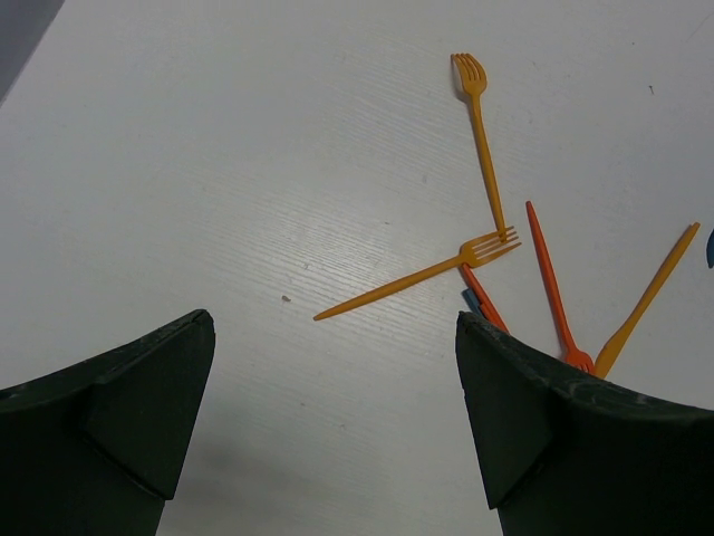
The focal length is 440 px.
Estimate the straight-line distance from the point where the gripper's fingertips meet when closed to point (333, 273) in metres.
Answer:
0.194

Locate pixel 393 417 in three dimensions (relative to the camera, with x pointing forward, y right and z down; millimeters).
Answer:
(332, 34, 110)

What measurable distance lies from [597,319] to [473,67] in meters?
0.245

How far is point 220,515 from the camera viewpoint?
0.303 meters

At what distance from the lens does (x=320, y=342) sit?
1.090 feet

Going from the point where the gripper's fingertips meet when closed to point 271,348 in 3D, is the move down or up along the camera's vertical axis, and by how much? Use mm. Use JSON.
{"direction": "down", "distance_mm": 40}

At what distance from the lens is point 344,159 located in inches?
14.13

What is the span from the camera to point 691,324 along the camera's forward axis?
387mm

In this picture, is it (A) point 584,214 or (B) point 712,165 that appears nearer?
(A) point 584,214

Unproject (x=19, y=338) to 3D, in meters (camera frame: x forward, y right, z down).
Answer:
(0.301, -0.229, 0.046)

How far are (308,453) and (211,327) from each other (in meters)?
0.205

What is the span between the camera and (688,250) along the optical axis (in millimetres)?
399

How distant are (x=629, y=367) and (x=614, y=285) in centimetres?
7.1

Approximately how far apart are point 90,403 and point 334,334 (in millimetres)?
259

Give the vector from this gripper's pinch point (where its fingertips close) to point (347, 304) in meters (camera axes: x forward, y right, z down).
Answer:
(0.189, 0.005, 0.008)

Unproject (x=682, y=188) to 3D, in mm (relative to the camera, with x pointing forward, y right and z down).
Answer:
(409, 315, -79)

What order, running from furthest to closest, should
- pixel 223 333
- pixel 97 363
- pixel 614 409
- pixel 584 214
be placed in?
pixel 584 214 > pixel 223 333 > pixel 97 363 > pixel 614 409

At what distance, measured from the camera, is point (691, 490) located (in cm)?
5.1

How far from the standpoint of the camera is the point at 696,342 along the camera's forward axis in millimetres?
385

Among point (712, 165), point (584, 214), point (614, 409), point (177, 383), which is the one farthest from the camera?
point (712, 165)

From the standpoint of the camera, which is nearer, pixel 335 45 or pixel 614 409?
pixel 614 409

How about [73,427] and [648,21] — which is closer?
[73,427]

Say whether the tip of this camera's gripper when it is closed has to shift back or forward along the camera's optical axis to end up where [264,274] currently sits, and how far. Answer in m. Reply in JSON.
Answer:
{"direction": "forward", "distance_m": 0.184}

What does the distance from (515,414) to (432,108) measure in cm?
33.5

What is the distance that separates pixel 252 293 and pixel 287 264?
1.34 inches

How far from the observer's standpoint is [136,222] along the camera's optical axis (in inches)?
12.81

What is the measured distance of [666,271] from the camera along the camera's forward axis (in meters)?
0.389
